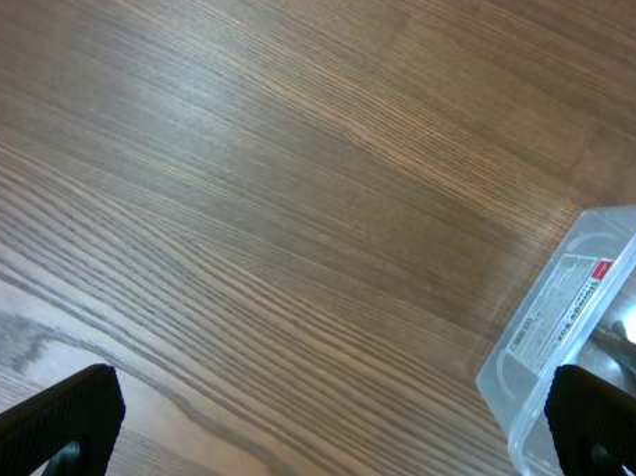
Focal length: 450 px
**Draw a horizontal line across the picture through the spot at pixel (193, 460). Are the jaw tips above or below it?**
above

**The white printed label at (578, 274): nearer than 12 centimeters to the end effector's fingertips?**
no

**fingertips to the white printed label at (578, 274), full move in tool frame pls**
right: 15.1 centimeters, down: 7.9 centimeters, forward: 17.0 centimeters

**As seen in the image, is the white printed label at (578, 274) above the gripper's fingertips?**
yes

